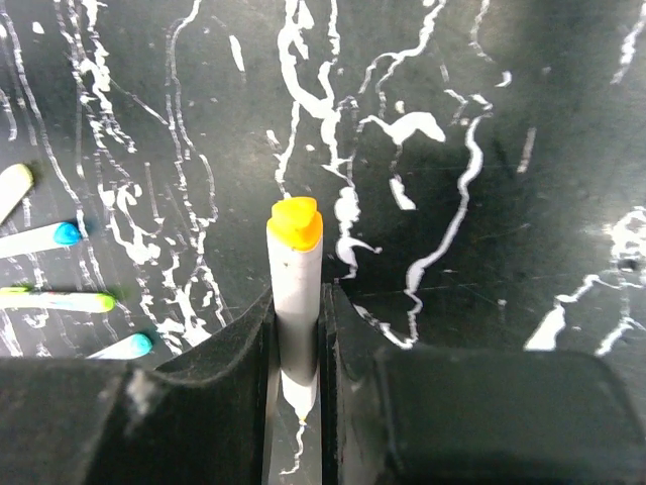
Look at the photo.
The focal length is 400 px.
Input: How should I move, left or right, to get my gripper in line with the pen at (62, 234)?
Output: left
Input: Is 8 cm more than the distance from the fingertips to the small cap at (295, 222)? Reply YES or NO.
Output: YES
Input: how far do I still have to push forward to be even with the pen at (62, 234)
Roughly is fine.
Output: 6 cm
